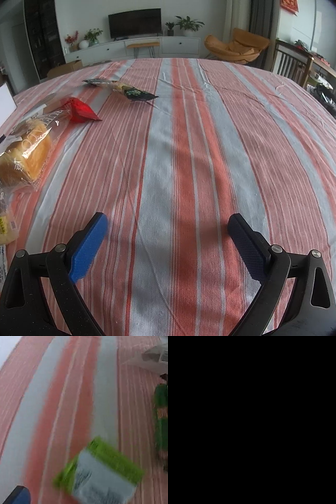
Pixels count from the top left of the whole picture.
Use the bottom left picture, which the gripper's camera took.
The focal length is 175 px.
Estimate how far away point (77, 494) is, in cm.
13.2
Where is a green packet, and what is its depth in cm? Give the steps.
Location: (100, 486)
Endpoints: (74, 457), (128, 501)
Apparent size = √((128 − 74)² + (501 − 457)²) = 70 px
Actual size ≈ 5.7 cm
Distance from the camera = focal length × actual size / apparent size = 175 × 5.7 / 70 = 14.2 cm
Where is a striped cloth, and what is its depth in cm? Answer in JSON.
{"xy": [72, 384], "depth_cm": 20.9}
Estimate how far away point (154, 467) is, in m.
0.16
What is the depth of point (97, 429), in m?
0.18
